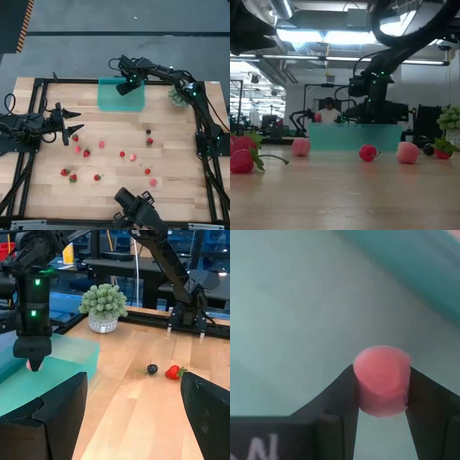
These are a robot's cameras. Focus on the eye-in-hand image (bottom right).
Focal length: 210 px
1. Can u tell how long the pink berry at x=381, y=380 is
Give it in m. Round it. Format: JSON
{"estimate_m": 0.03}
2. the pink berry at x=381, y=380 how wide
Give it in m. Round it. Format: JSON
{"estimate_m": 0.02}
3. Camera-to-pink berry at x=381, y=380 range in m? Round it. Format: JSON
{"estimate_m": 0.09}
